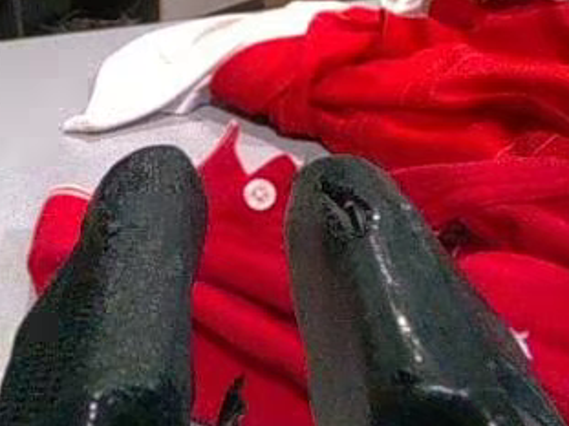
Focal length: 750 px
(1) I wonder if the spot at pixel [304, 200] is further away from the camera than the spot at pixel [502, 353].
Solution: yes
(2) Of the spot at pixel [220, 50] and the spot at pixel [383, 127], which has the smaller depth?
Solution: spot at pixel [383, 127]
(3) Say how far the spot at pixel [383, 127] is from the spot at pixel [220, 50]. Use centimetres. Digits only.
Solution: 16.0
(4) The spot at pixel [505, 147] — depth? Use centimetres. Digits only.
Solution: 39.8
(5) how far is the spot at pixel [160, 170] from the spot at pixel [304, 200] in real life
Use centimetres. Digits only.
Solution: 1.9
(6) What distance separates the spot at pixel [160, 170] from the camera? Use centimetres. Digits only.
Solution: 9.4
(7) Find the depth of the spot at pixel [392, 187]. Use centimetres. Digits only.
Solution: 9.1
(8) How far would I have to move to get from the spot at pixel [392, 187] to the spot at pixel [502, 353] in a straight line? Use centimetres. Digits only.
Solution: 2.6
